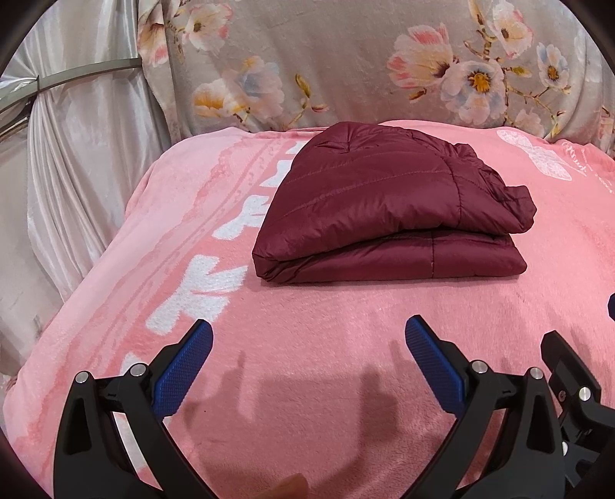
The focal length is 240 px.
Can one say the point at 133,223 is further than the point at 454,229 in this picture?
Yes

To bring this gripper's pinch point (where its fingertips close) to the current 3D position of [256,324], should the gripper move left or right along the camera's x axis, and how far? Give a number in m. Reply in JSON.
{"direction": "left", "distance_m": 0.040}

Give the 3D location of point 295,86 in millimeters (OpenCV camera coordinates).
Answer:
(-30, -413, 498)

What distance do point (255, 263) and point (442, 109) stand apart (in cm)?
61.8

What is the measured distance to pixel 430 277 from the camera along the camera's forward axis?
0.553 ft

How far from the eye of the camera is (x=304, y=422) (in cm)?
11.2

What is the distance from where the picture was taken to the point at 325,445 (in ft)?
0.319

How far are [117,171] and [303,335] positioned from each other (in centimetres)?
60.0

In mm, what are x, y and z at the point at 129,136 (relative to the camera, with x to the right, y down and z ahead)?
(-471, -300, 444)

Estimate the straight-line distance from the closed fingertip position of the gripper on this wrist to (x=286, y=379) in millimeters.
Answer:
53

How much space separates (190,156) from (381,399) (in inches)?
23.33

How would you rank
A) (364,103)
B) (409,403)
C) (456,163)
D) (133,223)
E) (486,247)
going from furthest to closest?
(364,103) > (133,223) > (456,163) > (486,247) > (409,403)

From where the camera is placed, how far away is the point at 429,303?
157 mm

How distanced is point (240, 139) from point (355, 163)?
44.3cm

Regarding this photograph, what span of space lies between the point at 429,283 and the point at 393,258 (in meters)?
0.039

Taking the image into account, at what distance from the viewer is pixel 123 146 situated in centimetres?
43.0

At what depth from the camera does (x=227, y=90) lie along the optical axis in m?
0.519

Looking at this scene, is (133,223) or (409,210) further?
(133,223)

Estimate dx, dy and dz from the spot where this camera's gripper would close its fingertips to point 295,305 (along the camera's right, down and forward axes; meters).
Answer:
(-0.009, 0.011, 0.058)

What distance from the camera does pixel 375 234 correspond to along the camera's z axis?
0.171 m

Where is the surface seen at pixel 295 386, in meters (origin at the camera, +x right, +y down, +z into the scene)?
(-0.007, 0.088, 0.133)

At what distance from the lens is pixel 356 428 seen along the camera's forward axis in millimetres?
103

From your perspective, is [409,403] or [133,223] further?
[133,223]

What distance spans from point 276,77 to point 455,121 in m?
0.492

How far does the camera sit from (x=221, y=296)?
21.4cm

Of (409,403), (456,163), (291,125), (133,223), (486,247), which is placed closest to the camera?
(409,403)

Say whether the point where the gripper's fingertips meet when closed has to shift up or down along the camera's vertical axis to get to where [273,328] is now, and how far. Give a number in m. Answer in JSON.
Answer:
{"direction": "down", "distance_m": 0.027}
